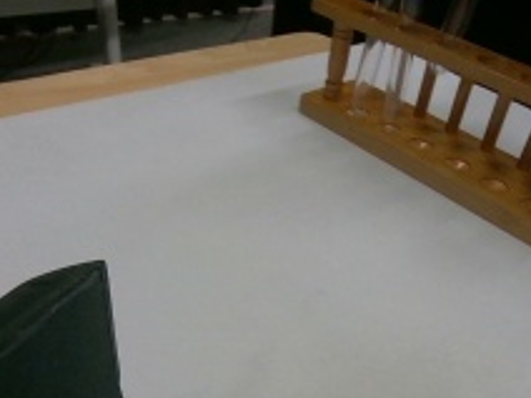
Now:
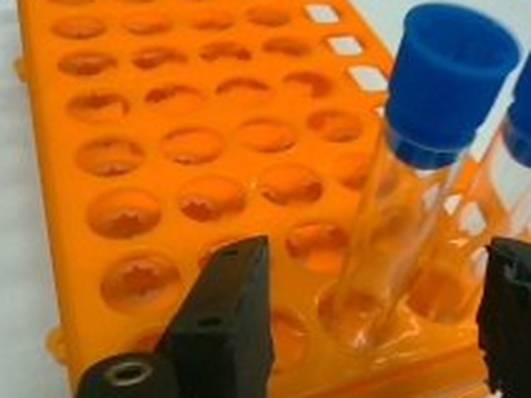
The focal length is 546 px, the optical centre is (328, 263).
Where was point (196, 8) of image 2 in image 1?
out of view
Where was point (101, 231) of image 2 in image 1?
out of view
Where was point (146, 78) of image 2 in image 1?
out of view
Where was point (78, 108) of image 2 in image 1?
out of view
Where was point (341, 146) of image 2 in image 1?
out of view
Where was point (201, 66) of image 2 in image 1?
out of view
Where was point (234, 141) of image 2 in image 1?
out of view
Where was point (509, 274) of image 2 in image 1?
on the gripper
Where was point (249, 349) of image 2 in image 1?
on the gripper
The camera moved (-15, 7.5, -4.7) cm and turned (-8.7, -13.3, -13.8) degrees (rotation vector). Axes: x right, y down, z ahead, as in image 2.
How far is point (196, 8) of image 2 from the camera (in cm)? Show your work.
In image 1: out of view, so can't triangulate
Depth by eye ≈ 20.5 cm
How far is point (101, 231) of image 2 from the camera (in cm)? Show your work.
In image 1: out of view, so can't triangulate
Depth by eye ≈ 13.6 cm
